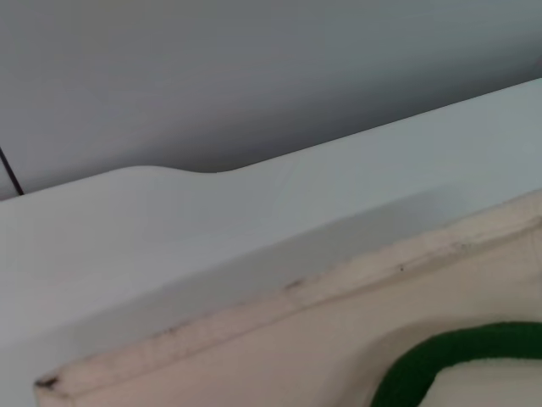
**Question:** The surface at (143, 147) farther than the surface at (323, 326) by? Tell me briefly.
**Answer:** That's about 10.0 cm.

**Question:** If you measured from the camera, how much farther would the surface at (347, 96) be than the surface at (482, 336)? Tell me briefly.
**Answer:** Around 13.9 cm deeper.

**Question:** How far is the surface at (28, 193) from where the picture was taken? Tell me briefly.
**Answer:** 30.3 cm or so.

